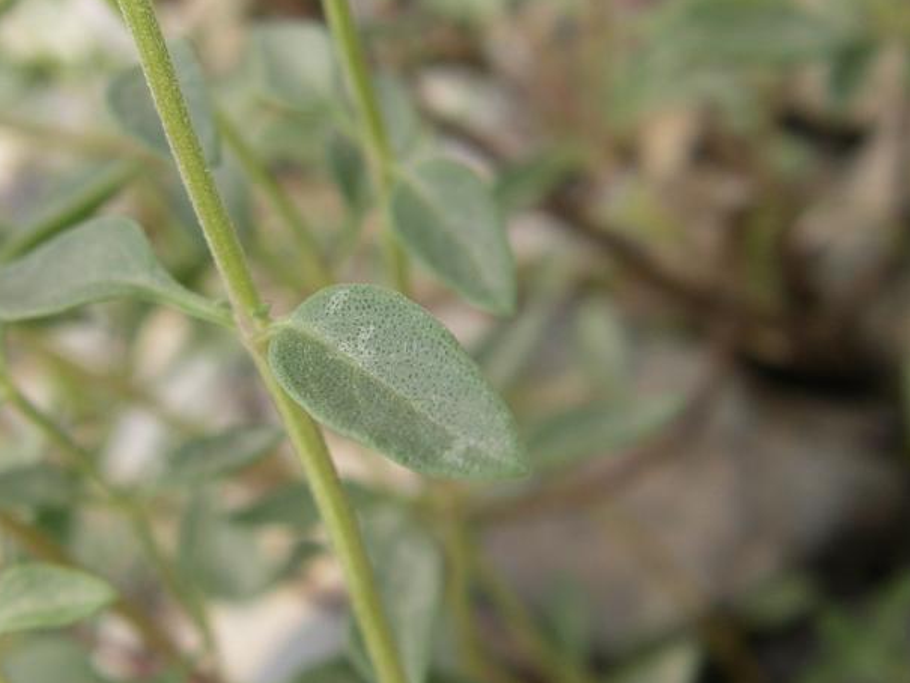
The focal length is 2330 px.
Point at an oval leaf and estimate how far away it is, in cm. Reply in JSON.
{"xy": [396, 382], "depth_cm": 12.2}
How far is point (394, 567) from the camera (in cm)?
16.0
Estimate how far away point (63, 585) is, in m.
0.142
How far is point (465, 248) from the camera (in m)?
0.153
